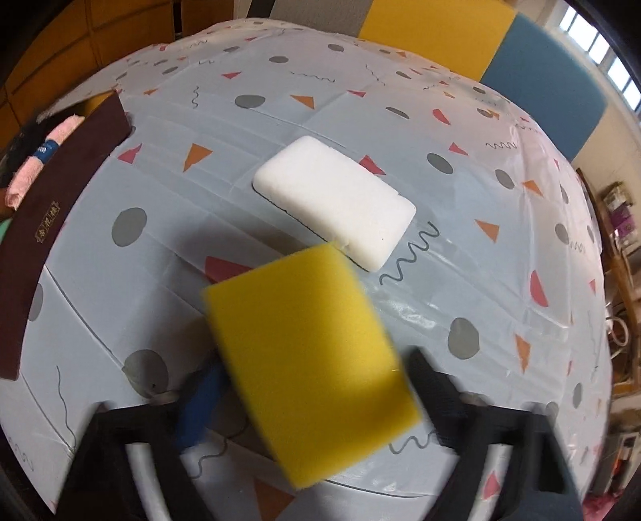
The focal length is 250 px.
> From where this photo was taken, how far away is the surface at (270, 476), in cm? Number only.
9.8
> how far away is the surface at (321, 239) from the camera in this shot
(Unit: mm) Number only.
149
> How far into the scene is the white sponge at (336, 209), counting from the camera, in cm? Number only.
13.3
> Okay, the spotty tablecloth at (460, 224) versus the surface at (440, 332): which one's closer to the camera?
surface at (440, 332)
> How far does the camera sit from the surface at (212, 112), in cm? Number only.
18.2
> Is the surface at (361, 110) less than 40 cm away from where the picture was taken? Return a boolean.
true
